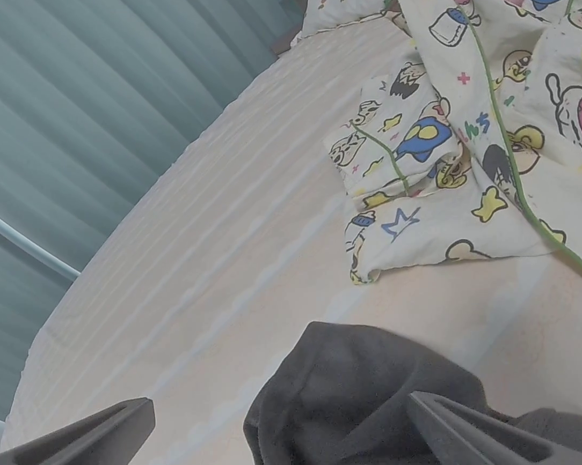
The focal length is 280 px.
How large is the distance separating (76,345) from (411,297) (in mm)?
618

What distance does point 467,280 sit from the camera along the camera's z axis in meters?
0.136

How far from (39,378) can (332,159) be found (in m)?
0.870

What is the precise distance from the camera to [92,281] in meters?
0.646

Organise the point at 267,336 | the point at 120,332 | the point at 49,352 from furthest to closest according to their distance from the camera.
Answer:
the point at 49,352 > the point at 120,332 > the point at 267,336

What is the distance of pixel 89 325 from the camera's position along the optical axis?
0.456 m

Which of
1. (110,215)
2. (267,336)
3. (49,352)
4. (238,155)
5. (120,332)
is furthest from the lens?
(110,215)

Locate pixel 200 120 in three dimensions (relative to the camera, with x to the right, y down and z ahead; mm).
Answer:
(-399, -511, 1180)

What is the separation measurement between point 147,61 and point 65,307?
1005 millimetres

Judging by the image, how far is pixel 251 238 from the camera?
28.7cm

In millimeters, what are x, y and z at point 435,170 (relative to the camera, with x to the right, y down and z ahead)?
(93, -41, 169)

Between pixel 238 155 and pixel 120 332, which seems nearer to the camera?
pixel 120 332

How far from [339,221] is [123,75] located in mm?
1215

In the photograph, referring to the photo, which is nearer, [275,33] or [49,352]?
[49,352]

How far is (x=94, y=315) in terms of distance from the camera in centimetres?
46.8

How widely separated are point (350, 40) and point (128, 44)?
3.012 feet

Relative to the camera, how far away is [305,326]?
0.178 m

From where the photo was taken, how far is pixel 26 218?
946 mm

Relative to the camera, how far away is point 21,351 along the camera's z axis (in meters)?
1.100

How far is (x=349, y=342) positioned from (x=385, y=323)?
2.4 cm

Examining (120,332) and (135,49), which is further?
(135,49)

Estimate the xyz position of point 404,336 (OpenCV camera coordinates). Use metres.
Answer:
(0.060, 0.053, 0.134)

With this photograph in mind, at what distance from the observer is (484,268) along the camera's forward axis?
133mm
